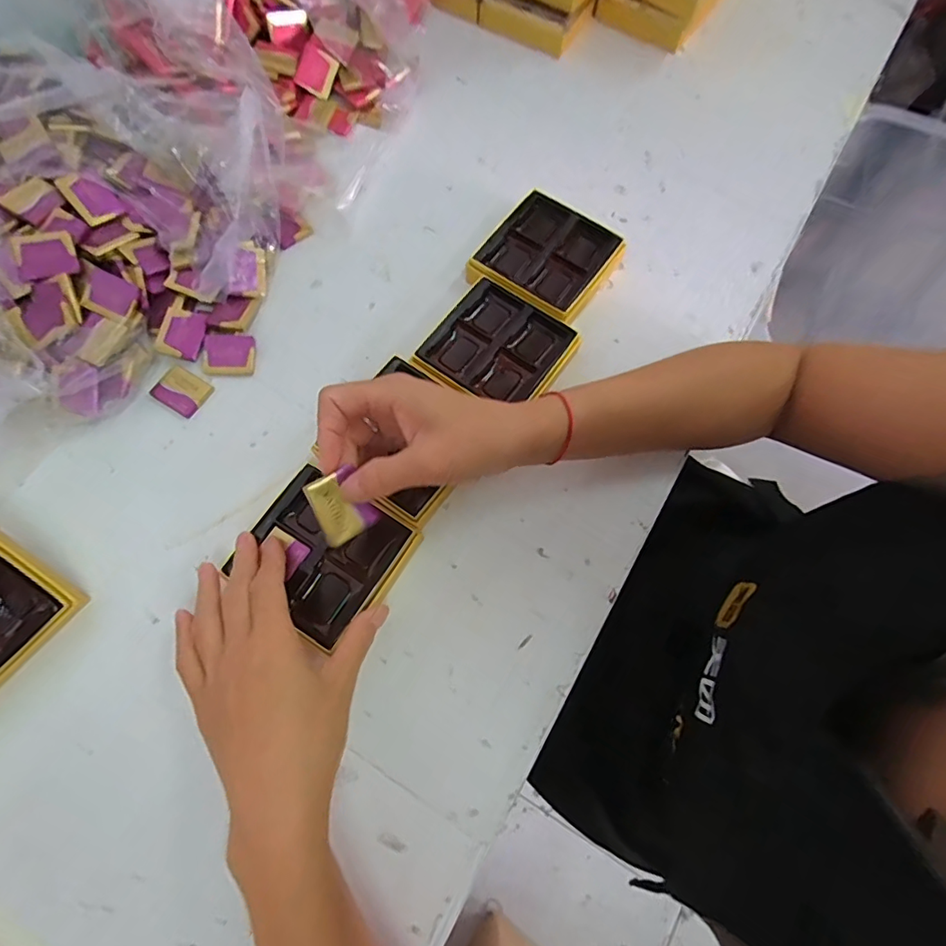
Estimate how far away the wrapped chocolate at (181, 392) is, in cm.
40.3
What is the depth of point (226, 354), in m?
0.41
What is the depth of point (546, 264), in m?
0.42
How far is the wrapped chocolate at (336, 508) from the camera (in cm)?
29.7
